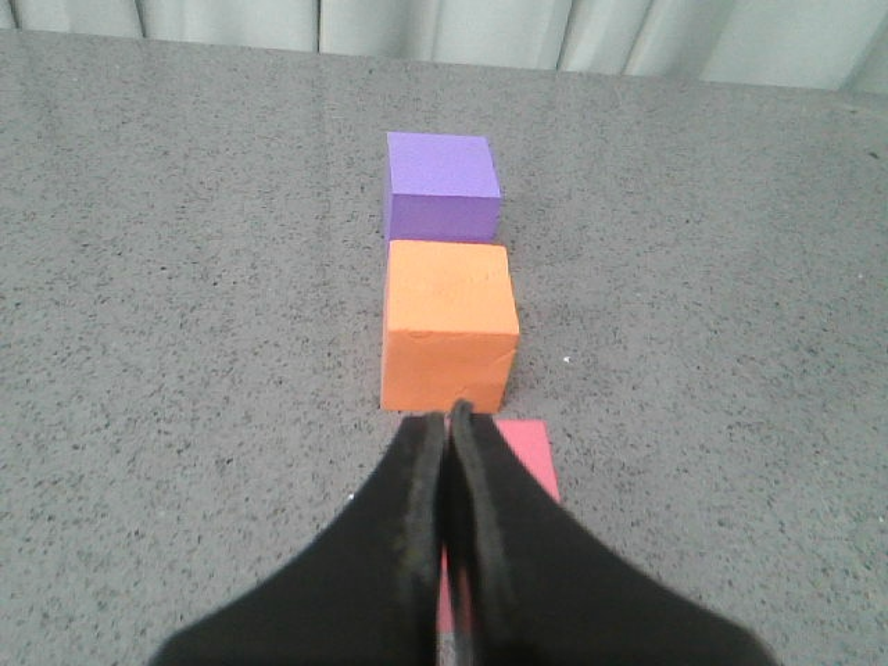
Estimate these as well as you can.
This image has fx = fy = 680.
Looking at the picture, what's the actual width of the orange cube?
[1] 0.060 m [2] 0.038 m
1
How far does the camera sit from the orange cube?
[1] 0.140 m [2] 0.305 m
2
